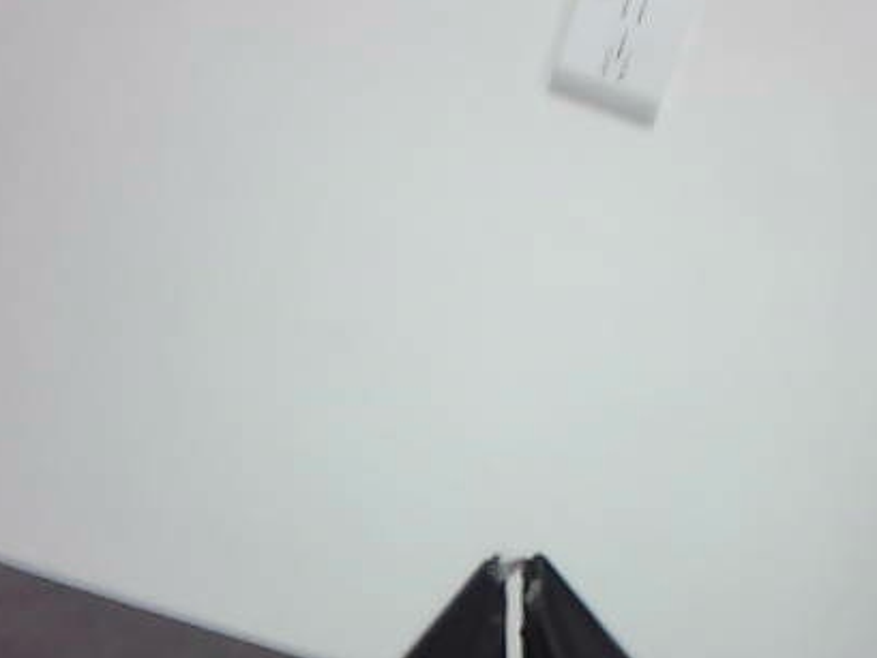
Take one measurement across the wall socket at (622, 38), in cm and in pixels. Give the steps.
True size ≈ 8.5 cm
Edge pixels: (569, 19), (678, 60)
Size in the image = √((678 − 569)² + (60 − 19)²) = 116 px
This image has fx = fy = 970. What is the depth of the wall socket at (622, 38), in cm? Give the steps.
Depth = focal length × true size / size in the image = 970 × 8.5 / 116 = 71.1 cm
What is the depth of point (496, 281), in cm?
73.8
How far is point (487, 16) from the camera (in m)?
0.718
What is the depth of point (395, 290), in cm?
73.5
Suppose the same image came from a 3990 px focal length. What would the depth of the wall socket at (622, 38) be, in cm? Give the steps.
Depth = focal length × true size / size in the image = 3990 × 8.5 / 116 = 292.4 cm
